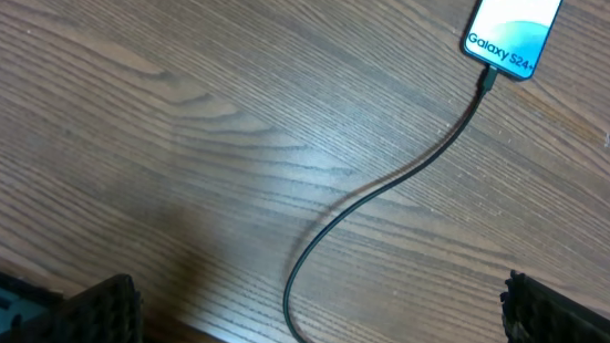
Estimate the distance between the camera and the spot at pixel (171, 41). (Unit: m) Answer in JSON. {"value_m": 0.304}
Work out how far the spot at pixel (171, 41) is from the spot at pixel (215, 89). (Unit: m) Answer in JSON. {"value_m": 0.054}
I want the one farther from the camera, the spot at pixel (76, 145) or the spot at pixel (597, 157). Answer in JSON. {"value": "spot at pixel (597, 157)"}
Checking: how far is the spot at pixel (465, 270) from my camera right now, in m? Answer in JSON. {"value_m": 0.336}
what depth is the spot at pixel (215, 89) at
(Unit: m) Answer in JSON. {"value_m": 0.308}
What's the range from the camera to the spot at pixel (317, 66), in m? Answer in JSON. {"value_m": 0.318}
